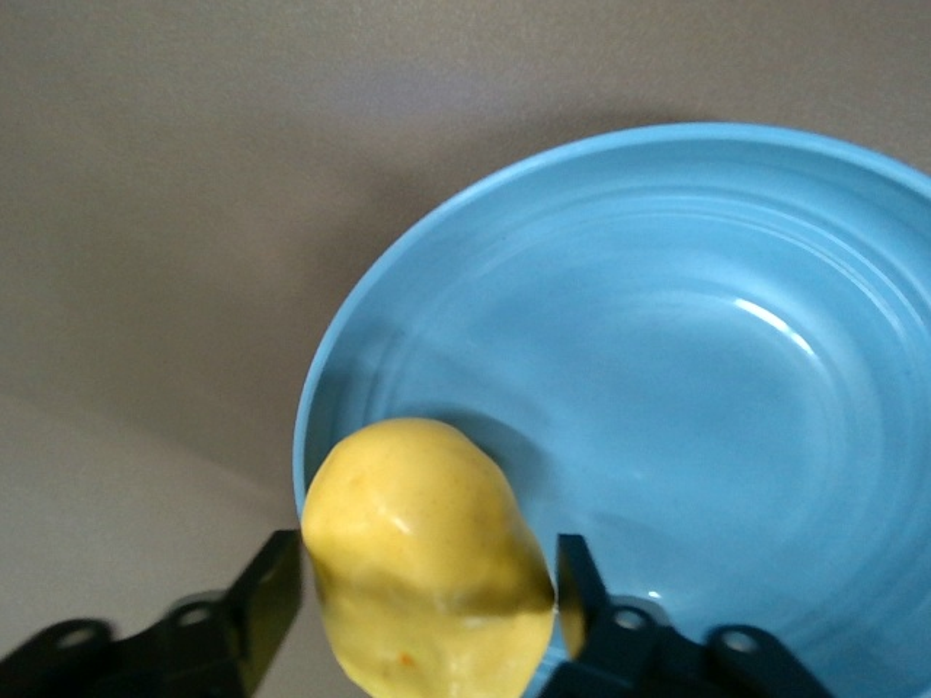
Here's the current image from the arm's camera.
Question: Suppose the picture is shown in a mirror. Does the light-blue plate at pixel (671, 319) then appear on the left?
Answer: yes

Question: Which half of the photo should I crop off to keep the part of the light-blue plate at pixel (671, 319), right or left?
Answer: left

